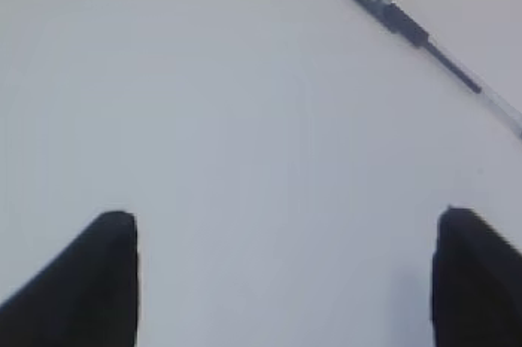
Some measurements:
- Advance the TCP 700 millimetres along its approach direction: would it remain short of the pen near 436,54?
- no
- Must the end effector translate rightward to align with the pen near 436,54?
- yes
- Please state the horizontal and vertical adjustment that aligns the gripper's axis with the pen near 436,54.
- right 89 millimetres and down 69 millimetres
